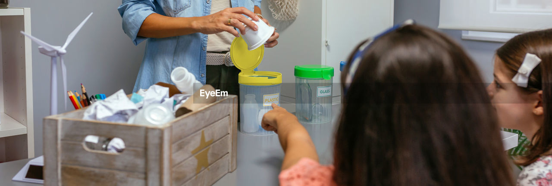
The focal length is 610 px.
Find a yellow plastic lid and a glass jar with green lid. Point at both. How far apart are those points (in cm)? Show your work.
Yellow plastic lid: pixel (250, 64), depth ≈ 166.2 cm
Glass jar with green lid: pixel (313, 93), depth ≈ 168.8 cm
Offset across the image ≈ 18.9 cm
Depth offset = 168.8 − 166.2 = 2.6 cm
Straight-line distance = √(offset across the image² + depth offset²) = √(18.9² + 2.6²) = 19.1 cm
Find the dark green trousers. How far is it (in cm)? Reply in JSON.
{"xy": [224, 79], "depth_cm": 184.7}
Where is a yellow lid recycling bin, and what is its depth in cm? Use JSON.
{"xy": [254, 87], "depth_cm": 159.6}
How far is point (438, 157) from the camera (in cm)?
102.0
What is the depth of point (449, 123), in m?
1.023
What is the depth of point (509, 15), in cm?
250.0
